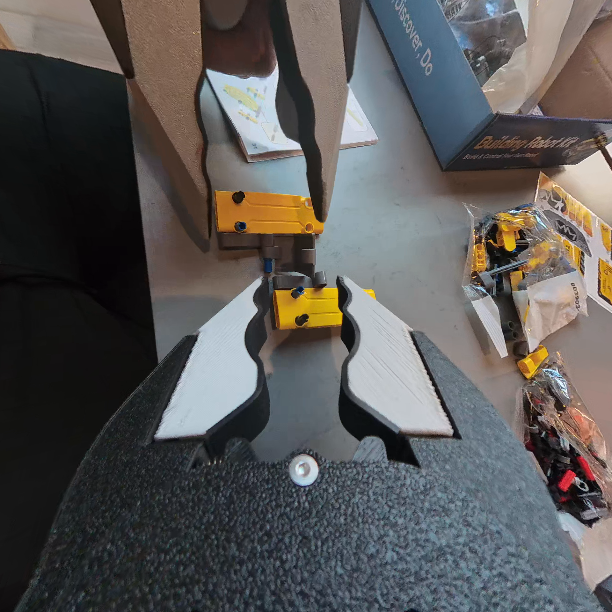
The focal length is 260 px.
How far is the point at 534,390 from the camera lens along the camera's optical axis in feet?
0.574

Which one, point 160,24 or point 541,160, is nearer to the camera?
point 160,24

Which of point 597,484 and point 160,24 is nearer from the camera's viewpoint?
point 160,24

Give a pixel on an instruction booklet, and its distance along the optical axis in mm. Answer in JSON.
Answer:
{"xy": [261, 126], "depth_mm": 198}

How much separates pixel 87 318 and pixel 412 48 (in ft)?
1.313

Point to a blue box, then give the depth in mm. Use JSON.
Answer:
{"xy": [463, 99], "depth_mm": 216}

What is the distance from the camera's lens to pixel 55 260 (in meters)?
0.244

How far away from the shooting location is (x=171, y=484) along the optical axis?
4.9 cm

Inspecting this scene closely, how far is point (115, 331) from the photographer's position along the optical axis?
0.788 ft

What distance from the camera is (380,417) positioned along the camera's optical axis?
66 millimetres

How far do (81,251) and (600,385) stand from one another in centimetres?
52.0

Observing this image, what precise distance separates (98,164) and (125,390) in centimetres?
23.7

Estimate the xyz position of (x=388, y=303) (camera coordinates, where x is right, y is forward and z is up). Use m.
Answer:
(0.061, 0.190, 0.002)

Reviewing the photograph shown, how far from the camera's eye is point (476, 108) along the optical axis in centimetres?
20.8

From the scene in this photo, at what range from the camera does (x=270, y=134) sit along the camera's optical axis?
0.647ft

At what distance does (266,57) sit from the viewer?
0.458 feet

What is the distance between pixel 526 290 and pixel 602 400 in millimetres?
134

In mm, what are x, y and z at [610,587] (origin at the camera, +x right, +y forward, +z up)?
(185, 156, -171)

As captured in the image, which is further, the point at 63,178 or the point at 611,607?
the point at 63,178
